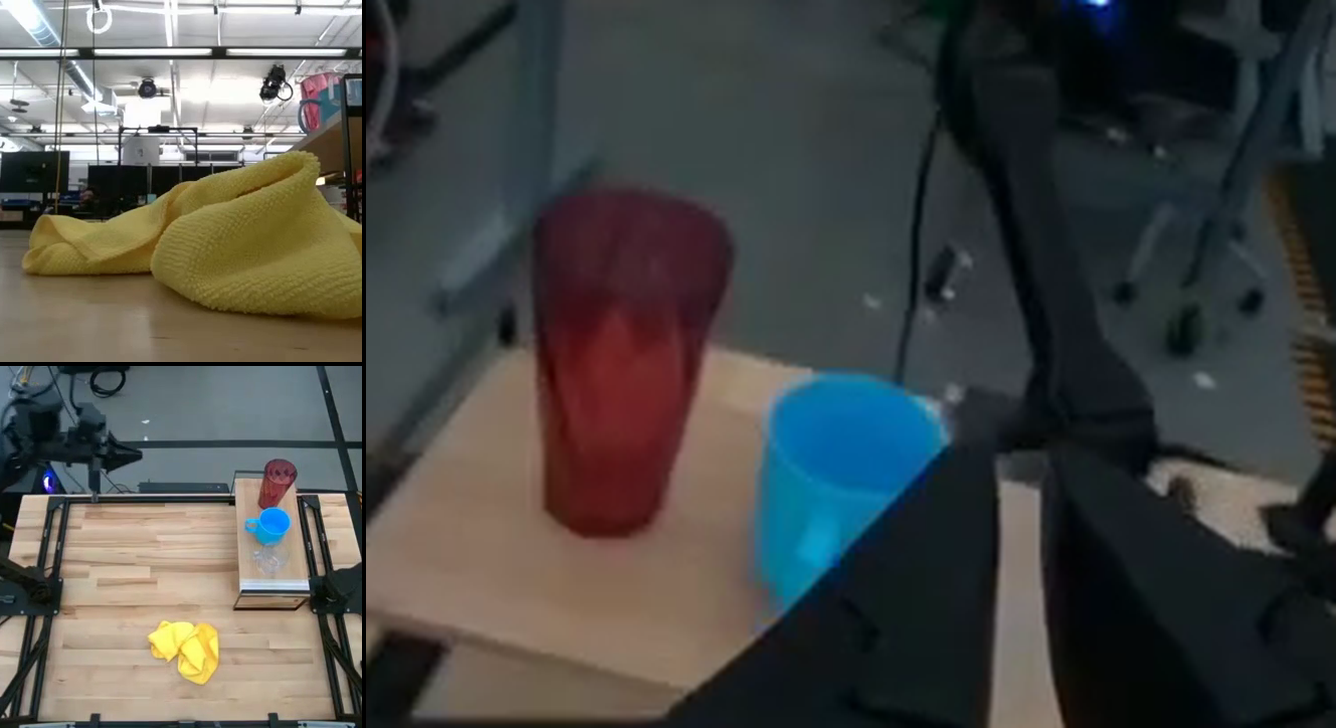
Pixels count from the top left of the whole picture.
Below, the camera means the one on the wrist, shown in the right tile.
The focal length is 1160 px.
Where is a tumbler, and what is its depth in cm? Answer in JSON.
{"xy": [632, 351], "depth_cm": 51.5}
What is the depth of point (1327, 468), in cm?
88.3
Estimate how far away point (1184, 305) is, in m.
2.812
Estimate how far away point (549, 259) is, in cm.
51.2
